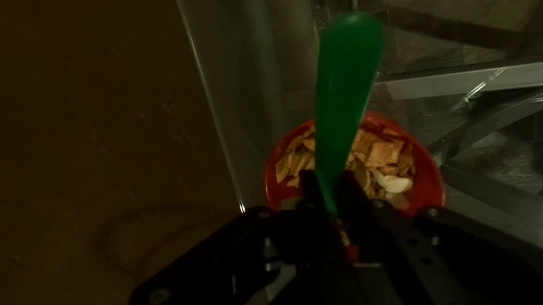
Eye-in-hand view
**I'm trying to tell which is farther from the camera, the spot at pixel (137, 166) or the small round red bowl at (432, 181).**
spot at pixel (137, 166)

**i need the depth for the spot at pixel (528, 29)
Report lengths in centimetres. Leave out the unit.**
79.6

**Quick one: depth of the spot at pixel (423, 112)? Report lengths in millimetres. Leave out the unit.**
948

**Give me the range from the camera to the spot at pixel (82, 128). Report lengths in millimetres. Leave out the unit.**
266

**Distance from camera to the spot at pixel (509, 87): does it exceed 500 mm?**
No.

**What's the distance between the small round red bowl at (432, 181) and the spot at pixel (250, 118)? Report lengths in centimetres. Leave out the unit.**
15.2

